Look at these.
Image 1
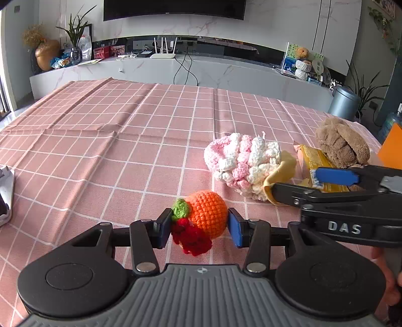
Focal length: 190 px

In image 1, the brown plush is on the right.
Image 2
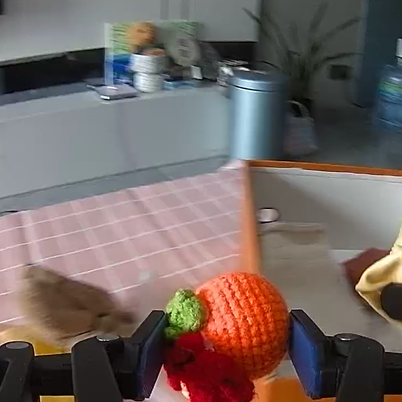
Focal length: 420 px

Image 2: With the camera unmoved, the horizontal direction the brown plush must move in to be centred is right.
